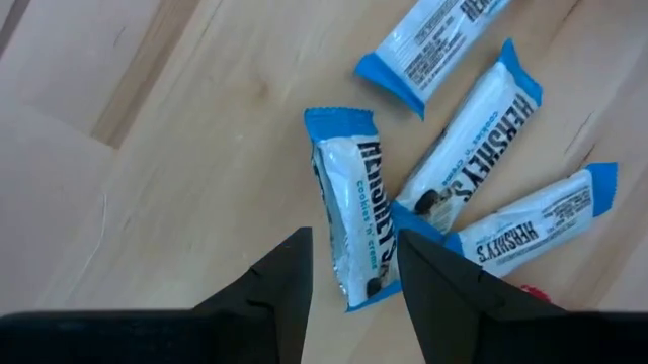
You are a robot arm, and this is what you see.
Question: The packet seen at (502, 101) — how long is it? I need it in cm. Roughly is fine.
Answer: 8

Question: How far away does the packet seen at (502, 101) sit from the point where this was shot? I need it in cm. Roughly is fine.
Answer: 14

